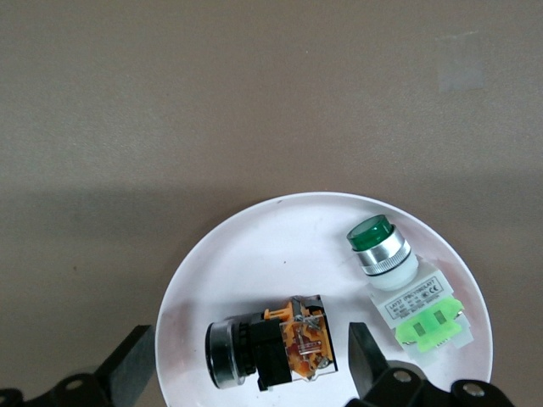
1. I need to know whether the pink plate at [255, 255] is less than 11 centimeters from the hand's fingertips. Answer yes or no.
yes
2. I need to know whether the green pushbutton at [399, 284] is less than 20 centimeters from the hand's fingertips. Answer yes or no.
yes
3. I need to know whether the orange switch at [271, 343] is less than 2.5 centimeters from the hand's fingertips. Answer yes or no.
yes
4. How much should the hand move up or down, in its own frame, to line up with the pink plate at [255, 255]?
up by 3.1 centimeters
